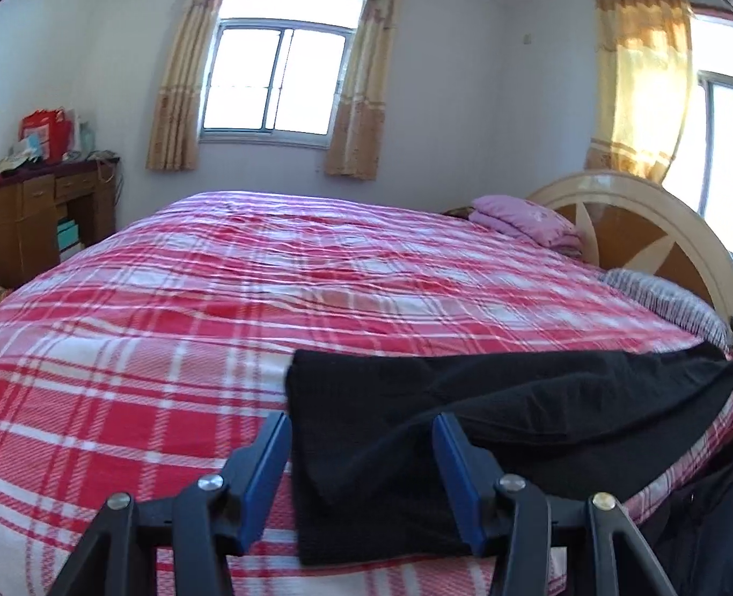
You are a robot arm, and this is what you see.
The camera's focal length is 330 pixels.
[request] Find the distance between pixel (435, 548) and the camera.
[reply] Roughly 0.12 m from the viewpoint.
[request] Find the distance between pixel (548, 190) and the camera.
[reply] Roughly 1.78 m from the viewpoint.
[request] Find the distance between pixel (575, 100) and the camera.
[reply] Roughly 1.51 m from the viewpoint.
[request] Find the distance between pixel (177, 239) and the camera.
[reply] Roughly 0.46 m from the viewpoint.
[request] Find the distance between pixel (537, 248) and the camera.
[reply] Roughly 1.30 m from the viewpoint.
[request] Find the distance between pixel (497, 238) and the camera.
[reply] Roughly 1.35 m from the viewpoint.
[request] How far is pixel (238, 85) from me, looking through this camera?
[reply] I'd say 1.94 m.
